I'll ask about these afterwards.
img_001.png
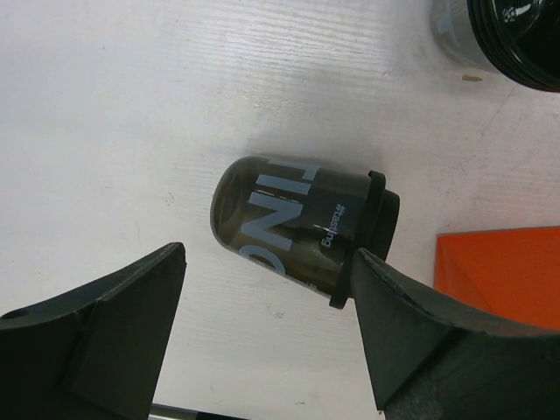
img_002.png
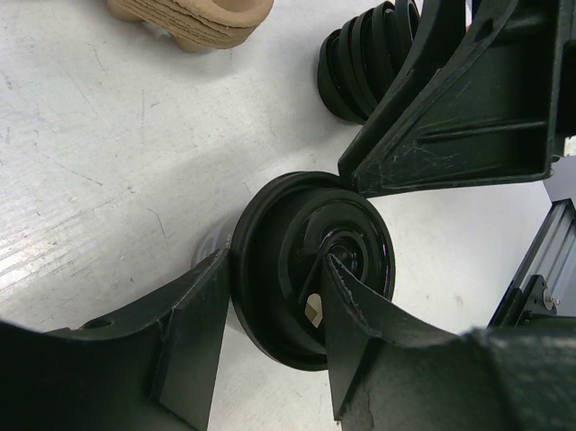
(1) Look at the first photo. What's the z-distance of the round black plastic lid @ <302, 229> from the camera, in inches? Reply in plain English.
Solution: About 6.8 in.
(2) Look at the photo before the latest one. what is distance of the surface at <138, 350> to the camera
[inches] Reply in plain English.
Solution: 4.1 in from the camera.
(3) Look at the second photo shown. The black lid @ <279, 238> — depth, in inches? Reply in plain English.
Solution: About 5.3 in from the camera.
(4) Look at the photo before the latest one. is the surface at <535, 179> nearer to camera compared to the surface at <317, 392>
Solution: yes
